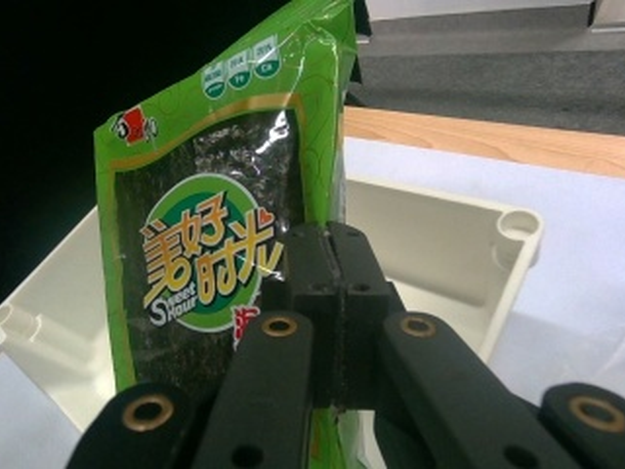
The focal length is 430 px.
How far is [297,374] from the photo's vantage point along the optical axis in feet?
0.198

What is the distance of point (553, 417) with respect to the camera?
0.055 m

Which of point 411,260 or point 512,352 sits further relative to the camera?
point 411,260

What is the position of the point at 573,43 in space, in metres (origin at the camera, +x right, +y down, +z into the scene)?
(0.794, -0.582, 1.337)

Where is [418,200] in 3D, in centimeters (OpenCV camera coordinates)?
(5.6, -1.8, 22.7)

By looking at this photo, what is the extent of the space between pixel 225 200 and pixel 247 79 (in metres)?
0.032

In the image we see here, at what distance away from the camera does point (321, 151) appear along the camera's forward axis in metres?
0.104

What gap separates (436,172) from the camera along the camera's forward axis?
1.123ft

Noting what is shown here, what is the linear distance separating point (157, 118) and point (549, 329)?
232 mm

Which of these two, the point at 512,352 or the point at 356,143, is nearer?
the point at 512,352

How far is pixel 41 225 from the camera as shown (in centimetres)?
89.8

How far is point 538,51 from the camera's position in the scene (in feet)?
4.489

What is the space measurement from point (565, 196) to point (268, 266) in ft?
0.856

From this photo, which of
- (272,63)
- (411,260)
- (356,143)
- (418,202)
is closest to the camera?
(272,63)

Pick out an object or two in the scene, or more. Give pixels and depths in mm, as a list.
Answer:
- packet [206, 255]: 119 mm
- bin [512, 235]: 196 mm

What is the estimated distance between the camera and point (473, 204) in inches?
8.27

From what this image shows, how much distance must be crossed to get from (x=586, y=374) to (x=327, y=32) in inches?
8.68

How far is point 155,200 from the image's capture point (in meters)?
0.132
